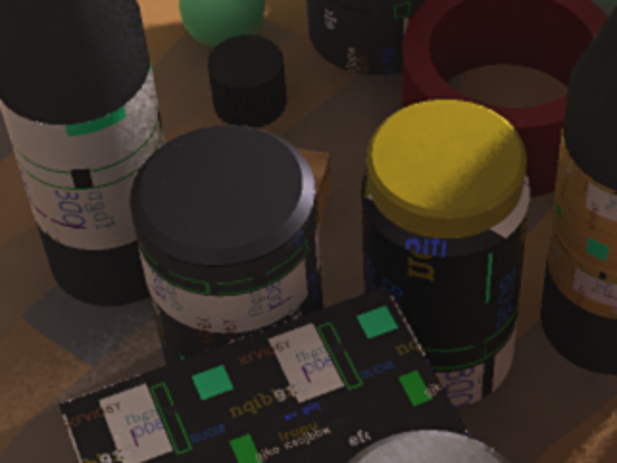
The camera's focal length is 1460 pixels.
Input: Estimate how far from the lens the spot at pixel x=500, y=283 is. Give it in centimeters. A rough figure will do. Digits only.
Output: 54
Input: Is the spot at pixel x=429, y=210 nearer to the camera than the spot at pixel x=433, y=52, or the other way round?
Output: spot at pixel x=429, y=210
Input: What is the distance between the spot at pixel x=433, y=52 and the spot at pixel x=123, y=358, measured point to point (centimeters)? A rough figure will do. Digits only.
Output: 20
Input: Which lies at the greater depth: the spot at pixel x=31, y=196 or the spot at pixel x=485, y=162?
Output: spot at pixel x=31, y=196
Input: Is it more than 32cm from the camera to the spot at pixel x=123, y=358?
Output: yep
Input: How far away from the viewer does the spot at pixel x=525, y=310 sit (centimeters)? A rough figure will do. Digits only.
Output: 63
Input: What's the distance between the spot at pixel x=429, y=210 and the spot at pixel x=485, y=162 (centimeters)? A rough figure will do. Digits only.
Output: 3
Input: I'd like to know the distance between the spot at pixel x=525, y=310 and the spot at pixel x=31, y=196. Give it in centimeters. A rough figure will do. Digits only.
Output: 21
